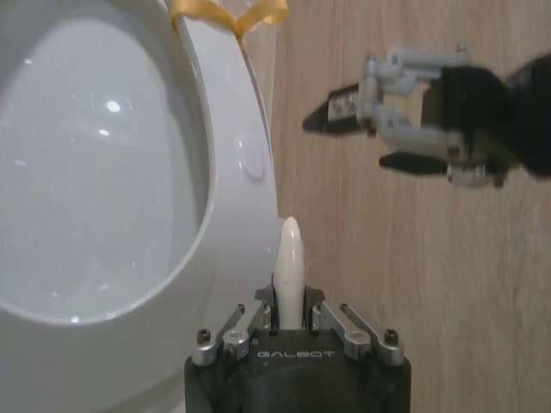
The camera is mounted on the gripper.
Give the depth of the spot at pixel (x=301, y=37) relative to the camera. Use inches. Use a full sentence.
The camera sees the spot at pixel (x=301, y=37) at a depth of 32.6 in.
Find the distance between the spot at pixel (x=461, y=96) and the spot at pixel (x=514, y=116). Use inches. Use a full sentence.
The distance from the spot at pixel (x=461, y=96) to the spot at pixel (x=514, y=116) is 1.2 in.
At what distance from the camera does the spot at pixel (x=516, y=385) appear in inches? Use a full sentence.
The depth at the spot at pixel (x=516, y=385) is 15.2 in.
Which object lies further away from the lens, the spot at pixel (x=514, y=116) or the spot at pixel (x=411, y=327)? Use a full sentence.
Comparing the spot at pixel (x=411, y=327) and the spot at pixel (x=514, y=116), the more distant object is the spot at pixel (x=411, y=327).
Check whether the distance from the camera to the spot at pixel (x=523, y=114) exceeds 2.8 in.
Yes.
